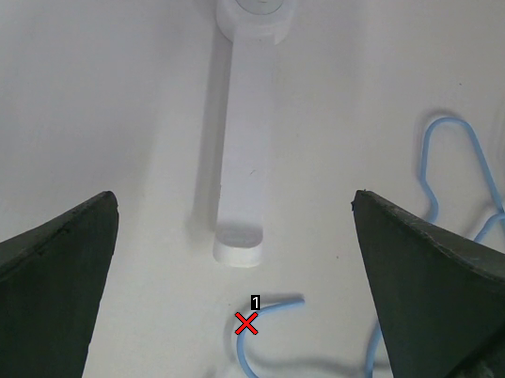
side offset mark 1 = 0.6 cm right
